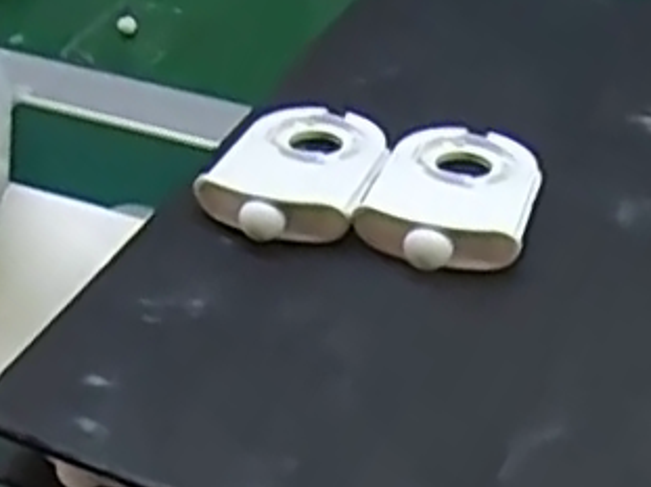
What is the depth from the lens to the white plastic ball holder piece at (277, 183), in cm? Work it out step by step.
Edge pixels: (199, 174), (375, 174)
Real span across the line of sight ≈ 6.7 cm
Span in the image = 375 − 199 = 176 px
Focal length ≈ 1180 px
Depth = focal length × real span / span in the image = 1180 × 6.7 / 176 = 44.9 cm
